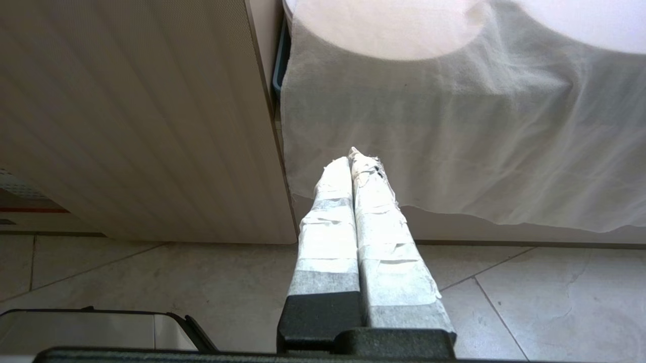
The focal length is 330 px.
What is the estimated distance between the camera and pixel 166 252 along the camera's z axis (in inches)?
29.01

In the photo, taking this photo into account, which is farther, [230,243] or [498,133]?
[230,243]

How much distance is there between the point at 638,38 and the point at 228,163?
486 millimetres

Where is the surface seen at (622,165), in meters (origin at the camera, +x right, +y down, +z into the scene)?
(0.396, -0.025, 0.418)

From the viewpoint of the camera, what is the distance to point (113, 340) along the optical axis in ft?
1.372

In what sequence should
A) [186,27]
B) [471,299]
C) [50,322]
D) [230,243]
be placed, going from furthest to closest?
[230,243], [471,299], [50,322], [186,27]

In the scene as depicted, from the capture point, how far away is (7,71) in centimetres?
30.6

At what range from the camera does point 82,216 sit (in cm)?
60.2

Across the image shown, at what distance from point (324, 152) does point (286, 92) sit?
0.313 feet

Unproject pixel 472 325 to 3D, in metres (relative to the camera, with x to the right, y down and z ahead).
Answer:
(0.297, 0.283, 0.636)

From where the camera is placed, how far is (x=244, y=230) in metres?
0.634

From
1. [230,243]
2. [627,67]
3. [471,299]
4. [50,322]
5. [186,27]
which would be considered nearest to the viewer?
[186,27]

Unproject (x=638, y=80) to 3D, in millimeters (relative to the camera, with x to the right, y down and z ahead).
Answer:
(336, -111, 336)

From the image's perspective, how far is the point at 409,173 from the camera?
45.3cm

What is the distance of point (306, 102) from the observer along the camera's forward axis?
35.8 centimetres

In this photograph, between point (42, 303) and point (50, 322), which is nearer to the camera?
point (50, 322)

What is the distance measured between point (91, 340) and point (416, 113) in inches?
19.86

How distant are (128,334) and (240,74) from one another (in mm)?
367

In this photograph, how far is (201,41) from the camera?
27.4cm

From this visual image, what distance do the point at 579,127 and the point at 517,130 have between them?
0.074 meters

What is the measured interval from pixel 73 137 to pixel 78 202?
0.704 ft

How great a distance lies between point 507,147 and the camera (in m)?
0.399

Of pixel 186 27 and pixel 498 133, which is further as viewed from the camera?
pixel 498 133
